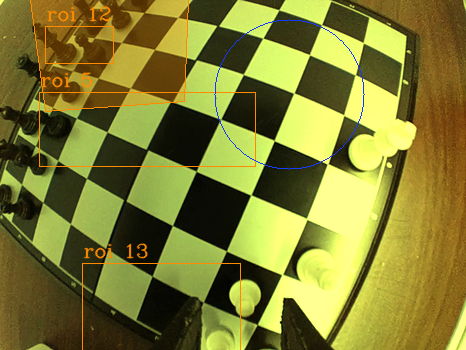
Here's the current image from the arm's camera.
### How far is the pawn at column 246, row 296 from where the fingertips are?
2.4 cm

